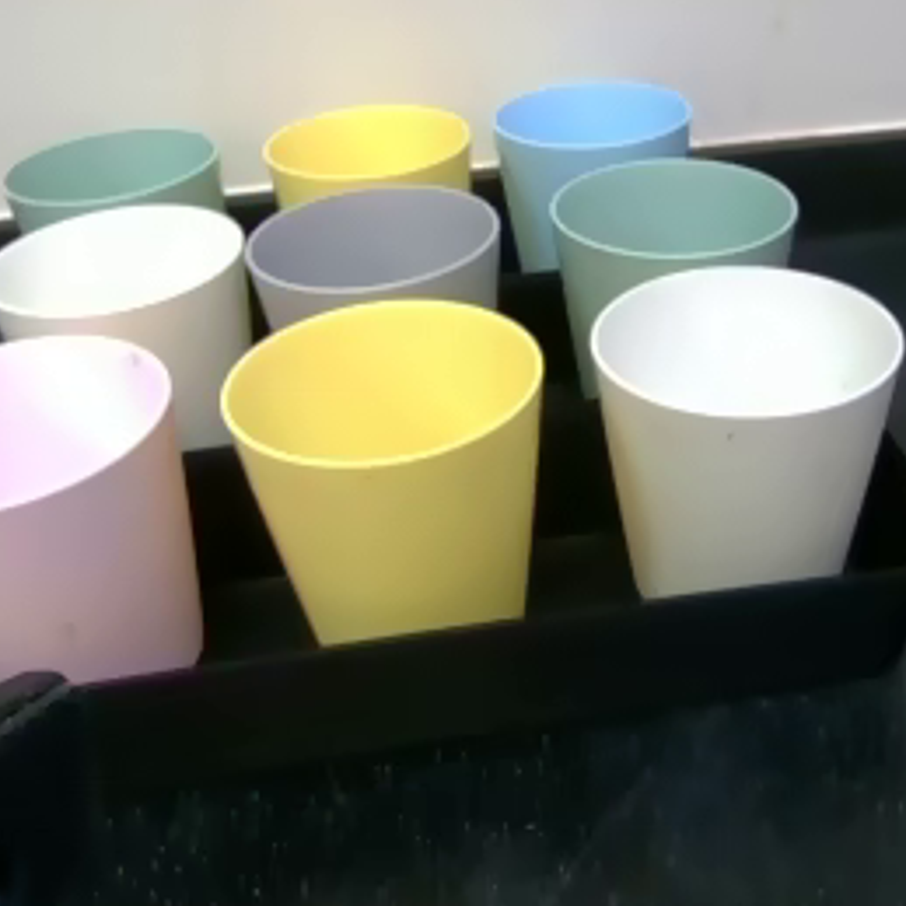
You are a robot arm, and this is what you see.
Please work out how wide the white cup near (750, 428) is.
Approximately 0.066 metres
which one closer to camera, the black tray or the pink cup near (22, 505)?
The pink cup
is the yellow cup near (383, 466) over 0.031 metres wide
Yes
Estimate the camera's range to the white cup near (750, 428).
Approximately 0.247 metres
